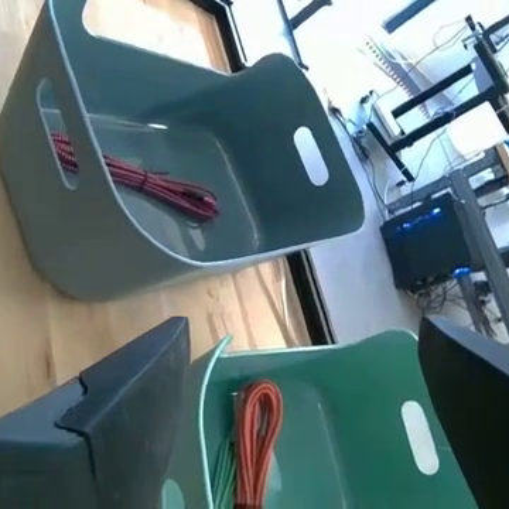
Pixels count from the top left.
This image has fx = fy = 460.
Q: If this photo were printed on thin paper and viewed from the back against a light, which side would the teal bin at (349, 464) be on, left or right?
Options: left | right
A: left
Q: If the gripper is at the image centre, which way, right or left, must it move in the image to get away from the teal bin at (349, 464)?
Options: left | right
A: left
